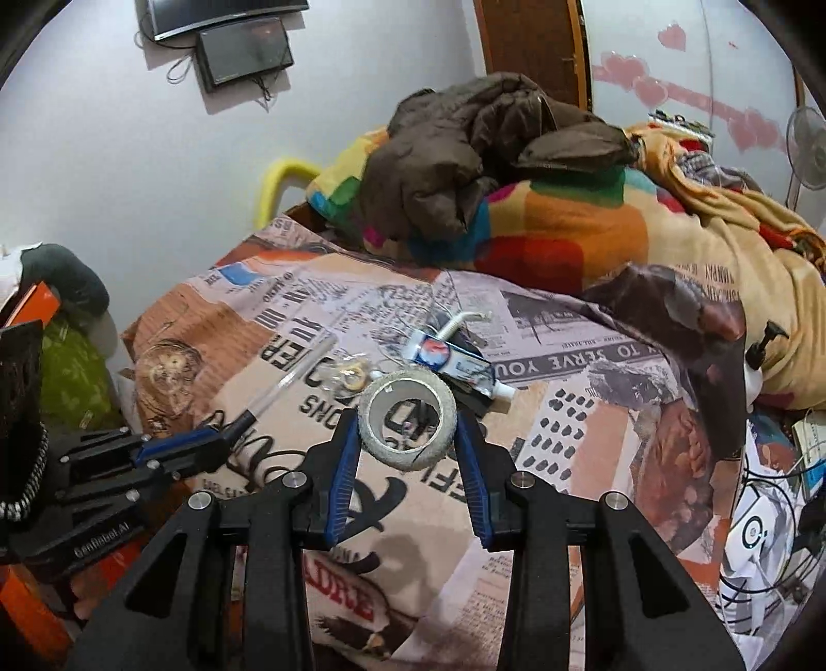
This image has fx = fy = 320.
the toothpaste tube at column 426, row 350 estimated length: 4 in
